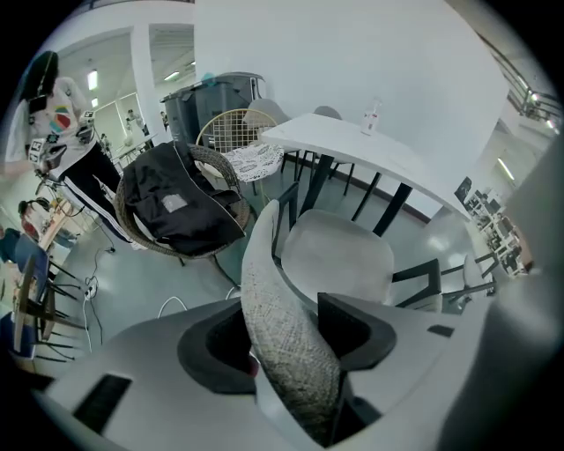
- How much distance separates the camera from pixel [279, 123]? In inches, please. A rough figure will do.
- Around 41 inches.
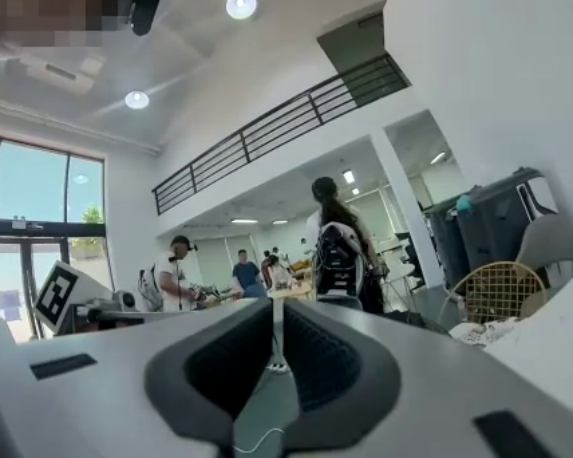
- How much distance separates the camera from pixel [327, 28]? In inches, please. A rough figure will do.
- Around 114 inches.
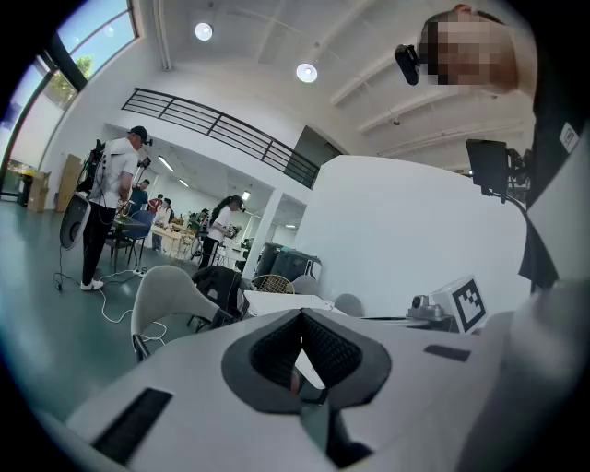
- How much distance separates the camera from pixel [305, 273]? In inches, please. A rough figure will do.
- Around 79 inches.
